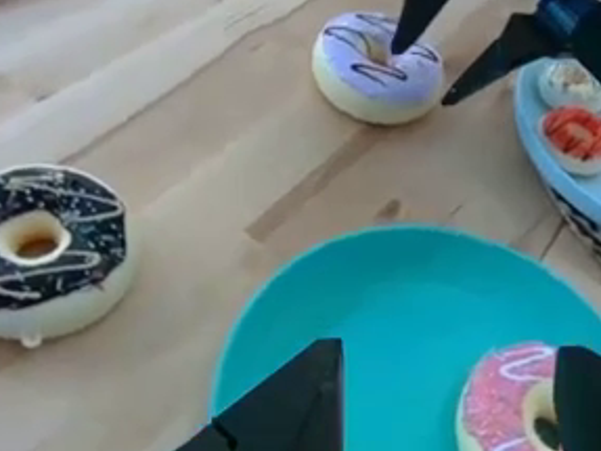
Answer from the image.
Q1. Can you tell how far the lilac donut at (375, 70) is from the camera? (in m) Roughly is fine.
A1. 0.39 m

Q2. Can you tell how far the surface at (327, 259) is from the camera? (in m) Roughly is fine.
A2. 0.32 m

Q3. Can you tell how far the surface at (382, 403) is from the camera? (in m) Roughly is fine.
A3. 0.29 m

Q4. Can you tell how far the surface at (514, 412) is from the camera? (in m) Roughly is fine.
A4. 0.27 m

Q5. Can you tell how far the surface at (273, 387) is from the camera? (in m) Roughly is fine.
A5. 0.09 m

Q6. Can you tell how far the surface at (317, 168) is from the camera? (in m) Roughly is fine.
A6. 0.38 m

